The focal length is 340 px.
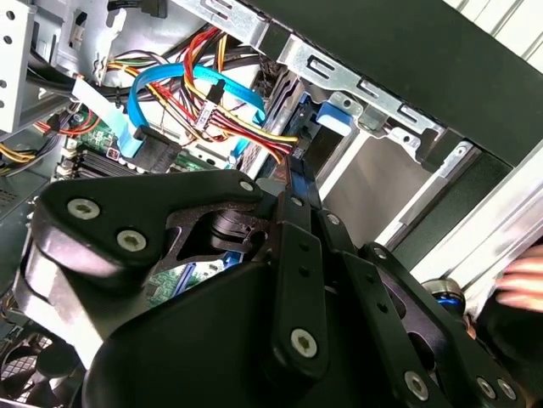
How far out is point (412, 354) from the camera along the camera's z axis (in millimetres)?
75

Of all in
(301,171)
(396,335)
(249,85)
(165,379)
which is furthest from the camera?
(249,85)

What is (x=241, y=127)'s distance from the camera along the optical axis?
0.163 m

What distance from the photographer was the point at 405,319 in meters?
0.107

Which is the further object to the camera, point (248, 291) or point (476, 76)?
point (476, 76)

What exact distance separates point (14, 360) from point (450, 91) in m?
0.426

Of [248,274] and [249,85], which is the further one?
[249,85]

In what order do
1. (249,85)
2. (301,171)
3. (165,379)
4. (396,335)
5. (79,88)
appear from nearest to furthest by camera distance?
1. (165,379)
2. (396,335)
3. (79,88)
4. (301,171)
5. (249,85)

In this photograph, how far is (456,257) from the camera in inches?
16.18

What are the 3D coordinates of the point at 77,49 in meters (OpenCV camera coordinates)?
(-0.137, -0.108, 0.236)

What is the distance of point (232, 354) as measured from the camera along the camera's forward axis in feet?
0.210

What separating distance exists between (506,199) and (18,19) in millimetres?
439

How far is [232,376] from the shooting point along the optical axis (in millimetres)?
60

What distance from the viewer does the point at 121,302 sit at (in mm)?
70

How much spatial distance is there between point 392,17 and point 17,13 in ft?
0.490

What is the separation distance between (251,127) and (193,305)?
109 mm

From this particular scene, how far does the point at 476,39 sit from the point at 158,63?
0.743ft

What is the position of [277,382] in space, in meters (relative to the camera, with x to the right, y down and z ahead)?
(0.001, 0.033, 0.061)

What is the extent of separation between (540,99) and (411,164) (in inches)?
3.23

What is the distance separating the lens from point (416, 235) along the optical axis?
0.178 meters

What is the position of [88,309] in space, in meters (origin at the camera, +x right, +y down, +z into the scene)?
(-0.035, 0.021, 0.065)

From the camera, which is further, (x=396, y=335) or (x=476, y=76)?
(x=476, y=76)

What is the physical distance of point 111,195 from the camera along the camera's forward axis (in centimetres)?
7.9
